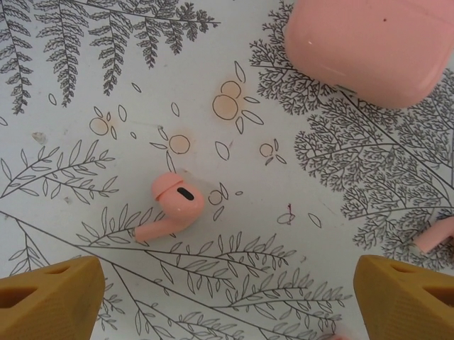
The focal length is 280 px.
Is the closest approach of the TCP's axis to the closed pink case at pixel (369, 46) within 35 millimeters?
No
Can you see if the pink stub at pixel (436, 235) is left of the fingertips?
No
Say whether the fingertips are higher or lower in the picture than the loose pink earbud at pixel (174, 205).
Lower
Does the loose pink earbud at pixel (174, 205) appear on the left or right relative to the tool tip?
left
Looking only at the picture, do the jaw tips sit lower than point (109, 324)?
No
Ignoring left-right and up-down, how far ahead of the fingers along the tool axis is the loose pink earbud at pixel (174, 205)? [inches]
0.7
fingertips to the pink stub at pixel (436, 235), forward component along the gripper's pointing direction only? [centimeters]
1.9
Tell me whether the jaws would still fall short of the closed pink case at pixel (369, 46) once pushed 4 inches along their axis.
No
